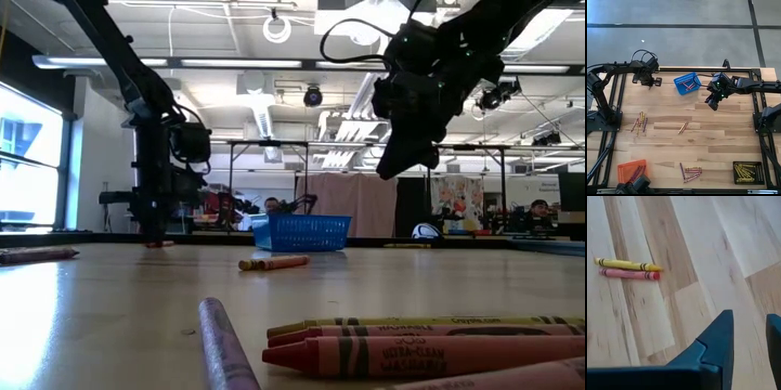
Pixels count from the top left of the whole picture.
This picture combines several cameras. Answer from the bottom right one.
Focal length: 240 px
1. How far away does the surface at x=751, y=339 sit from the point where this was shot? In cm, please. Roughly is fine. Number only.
21
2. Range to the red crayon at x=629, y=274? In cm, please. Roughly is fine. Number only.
28
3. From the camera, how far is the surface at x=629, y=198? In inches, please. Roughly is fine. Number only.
12
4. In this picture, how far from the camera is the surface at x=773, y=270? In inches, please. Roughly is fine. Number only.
8
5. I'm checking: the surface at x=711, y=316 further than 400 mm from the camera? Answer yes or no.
No
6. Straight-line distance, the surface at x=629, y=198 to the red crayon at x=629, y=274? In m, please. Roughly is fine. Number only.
0.10
